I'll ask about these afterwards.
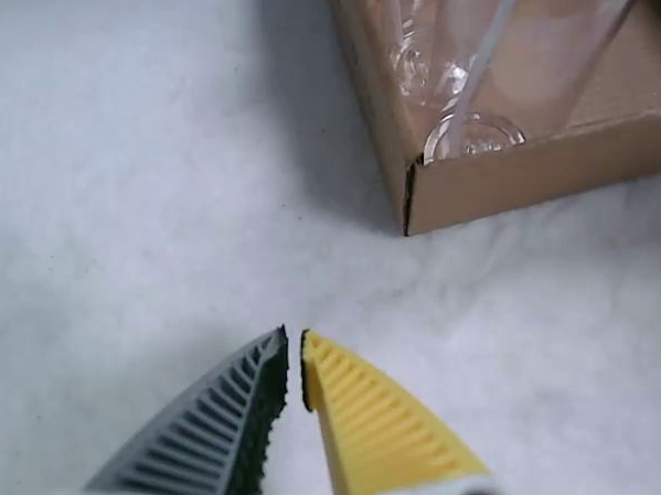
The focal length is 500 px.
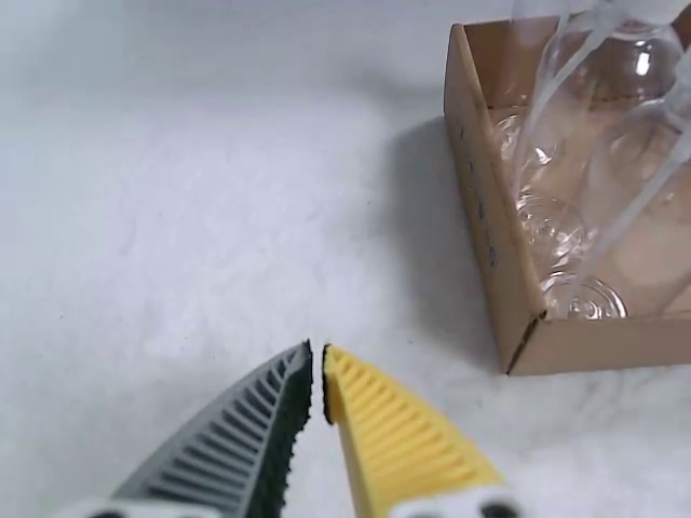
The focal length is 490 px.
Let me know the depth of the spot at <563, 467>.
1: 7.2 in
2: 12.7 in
1: 7.2 in

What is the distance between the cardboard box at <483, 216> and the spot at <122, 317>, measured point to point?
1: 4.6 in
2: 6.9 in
2: 6.9 in

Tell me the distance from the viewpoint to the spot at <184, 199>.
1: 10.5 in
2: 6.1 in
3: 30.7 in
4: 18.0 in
1: 10.5 in

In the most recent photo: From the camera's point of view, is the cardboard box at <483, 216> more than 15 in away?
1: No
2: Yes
1: No

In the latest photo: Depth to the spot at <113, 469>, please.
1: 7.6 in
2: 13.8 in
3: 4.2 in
1: 7.6 in

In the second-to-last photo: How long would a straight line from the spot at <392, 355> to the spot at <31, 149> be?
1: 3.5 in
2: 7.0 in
2: 7.0 in

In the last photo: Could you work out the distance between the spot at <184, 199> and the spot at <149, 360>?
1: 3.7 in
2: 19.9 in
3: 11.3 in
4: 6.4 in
1: 3.7 in

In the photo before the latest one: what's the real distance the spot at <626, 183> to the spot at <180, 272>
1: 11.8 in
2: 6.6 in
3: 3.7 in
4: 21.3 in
2: 6.6 in

